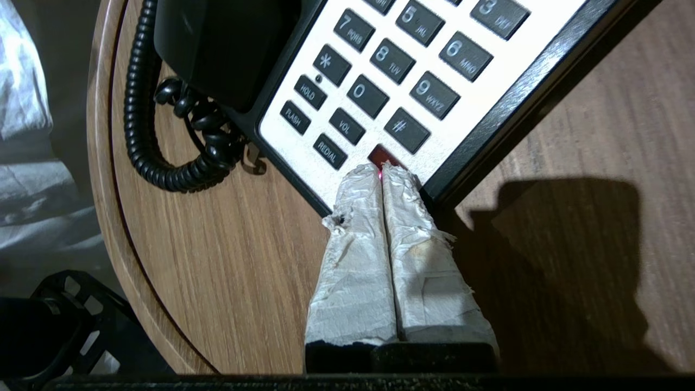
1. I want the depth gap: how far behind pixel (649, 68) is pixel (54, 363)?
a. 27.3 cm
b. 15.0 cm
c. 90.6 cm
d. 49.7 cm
a
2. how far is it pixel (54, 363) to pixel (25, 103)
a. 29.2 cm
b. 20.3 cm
a
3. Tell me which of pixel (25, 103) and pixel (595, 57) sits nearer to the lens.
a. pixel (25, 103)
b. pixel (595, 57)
b
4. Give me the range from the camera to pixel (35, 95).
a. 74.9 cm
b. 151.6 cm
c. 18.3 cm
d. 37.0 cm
d
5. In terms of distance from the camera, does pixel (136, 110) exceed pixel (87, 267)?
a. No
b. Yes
a
